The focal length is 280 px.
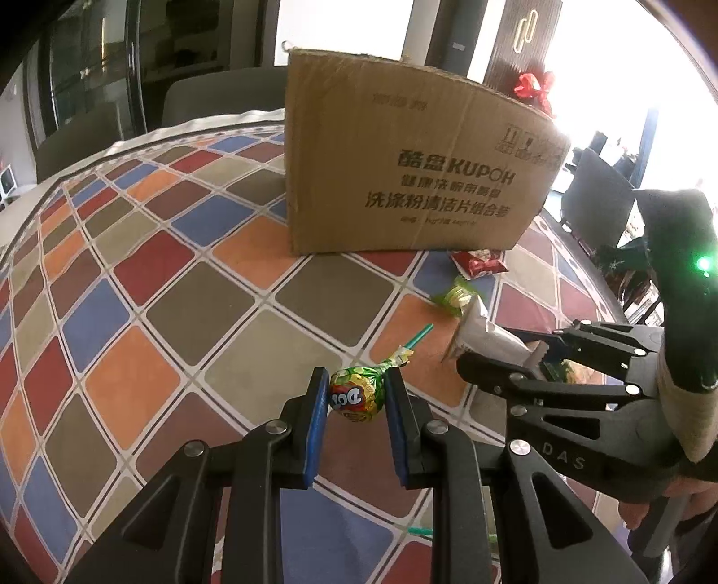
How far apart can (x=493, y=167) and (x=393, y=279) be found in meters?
0.118

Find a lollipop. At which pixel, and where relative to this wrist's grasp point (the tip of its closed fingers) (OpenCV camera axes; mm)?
(354, 395), offset (0, 0, -29)

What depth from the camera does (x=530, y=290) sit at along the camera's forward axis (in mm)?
233

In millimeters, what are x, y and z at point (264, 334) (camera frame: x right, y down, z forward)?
(-58, 18, 170)

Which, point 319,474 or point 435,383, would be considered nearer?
point 319,474

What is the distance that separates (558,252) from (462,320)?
0.856ft

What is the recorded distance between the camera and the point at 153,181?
271 mm

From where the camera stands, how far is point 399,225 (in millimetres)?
204

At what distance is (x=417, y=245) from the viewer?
22.9 cm

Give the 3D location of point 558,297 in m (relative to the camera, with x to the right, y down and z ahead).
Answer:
(0.217, -0.009, 0.236)

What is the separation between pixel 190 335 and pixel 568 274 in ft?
1.290

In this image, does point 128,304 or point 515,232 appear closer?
point 128,304

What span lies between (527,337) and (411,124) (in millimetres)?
149

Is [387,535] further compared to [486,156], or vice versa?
[486,156]

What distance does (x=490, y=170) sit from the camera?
0.168m

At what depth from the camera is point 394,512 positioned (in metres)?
0.116

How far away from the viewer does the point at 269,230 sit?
22.9cm

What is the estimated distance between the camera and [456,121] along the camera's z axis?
0.134m
